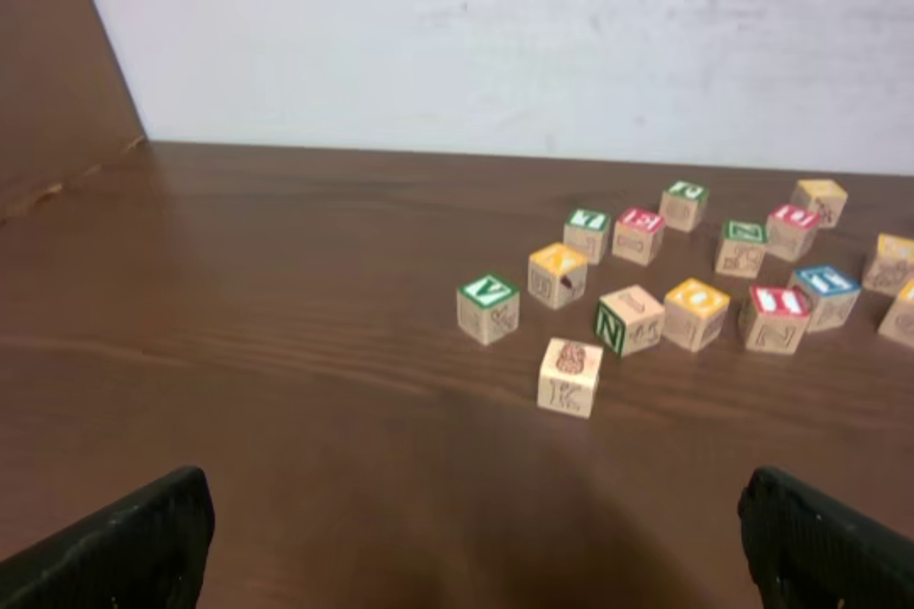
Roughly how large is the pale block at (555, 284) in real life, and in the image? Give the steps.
Physical size ≈ 4.5 cm
Edge pixels: (553, 306), (560, 244)
Size in the image = √((560 − 553)² + (306 − 244)²) = 62 px
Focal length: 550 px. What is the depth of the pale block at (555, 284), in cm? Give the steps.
Depth = focal length × physical size / size in the image = 550 × 4.5 / 62 = 39.9 cm
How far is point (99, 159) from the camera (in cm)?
61.0
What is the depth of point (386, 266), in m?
0.44
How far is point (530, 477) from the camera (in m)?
0.28
